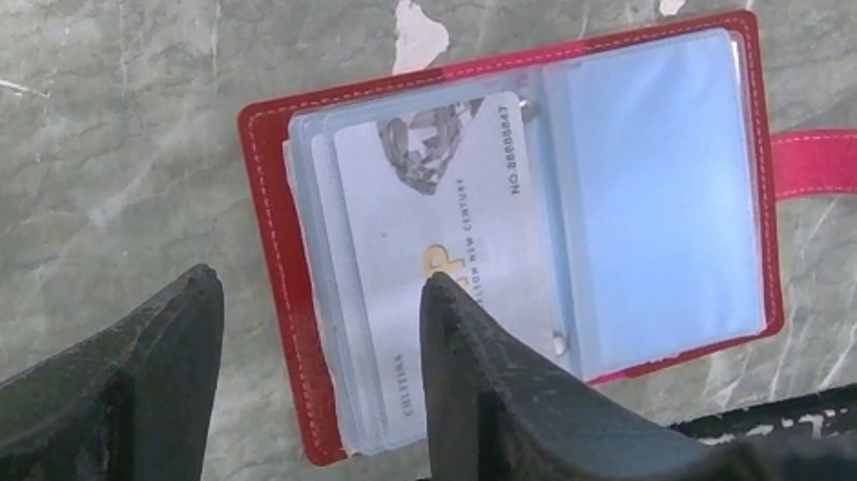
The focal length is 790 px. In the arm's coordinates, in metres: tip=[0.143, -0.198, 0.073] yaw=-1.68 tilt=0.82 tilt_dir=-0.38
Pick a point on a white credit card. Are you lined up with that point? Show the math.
White credit card: at (436, 161)
Spot straight below the gripper: (264, 233)
Offset right in the image ≈ 0.044 m
Offset up in the image ≈ 0.020 m
Image right, in the arm's axes = (cos(yaw), sin(yaw)) = (cos(-1.68), sin(-1.68)) = (-0.109, -0.994)
Image up, in the arm's axes = (-sin(yaw), cos(yaw)) = (0.994, -0.109)
Move = offset right * image right + offset up * image up = 0.044 * (-0.109, -0.994) + 0.020 * (0.994, -0.109) = (0.015, -0.046) m
Target = tip + move = (0.143, -0.198) + (0.015, -0.046) = (0.158, -0.244) m
Distance to move = sqrt(0.015^2 + (-0.046)^2) = 0.048 m
Lined up (within 0.02 m)? 0.048 >= 0.02, so no
